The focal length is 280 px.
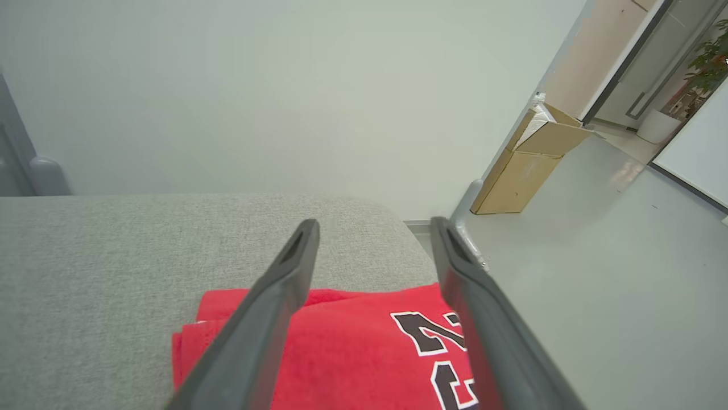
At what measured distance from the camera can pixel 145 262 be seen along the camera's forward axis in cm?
21.9

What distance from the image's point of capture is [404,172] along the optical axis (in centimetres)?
72.3

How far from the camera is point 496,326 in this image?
0.066 meters

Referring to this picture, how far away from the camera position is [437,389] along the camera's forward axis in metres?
0.183

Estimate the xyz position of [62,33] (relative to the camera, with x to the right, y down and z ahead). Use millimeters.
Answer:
(-411, -230, 350)

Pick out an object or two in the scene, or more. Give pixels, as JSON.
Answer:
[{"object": "floor", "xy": [625, 238]}]

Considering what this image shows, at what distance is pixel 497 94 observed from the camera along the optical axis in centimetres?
66.2

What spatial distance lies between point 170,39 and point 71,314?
1.305 ft

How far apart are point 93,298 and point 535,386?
0.851ft

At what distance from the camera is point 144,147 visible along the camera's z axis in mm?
479

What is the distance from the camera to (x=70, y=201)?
25.1cm

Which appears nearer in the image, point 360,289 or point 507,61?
point 360,289

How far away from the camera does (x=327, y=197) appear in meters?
0.381

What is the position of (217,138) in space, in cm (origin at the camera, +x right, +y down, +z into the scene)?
(-27.1, -12.0, 51.2)

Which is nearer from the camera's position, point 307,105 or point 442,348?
point 442,348

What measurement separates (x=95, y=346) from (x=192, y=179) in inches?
17.32

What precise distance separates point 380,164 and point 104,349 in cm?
58.3
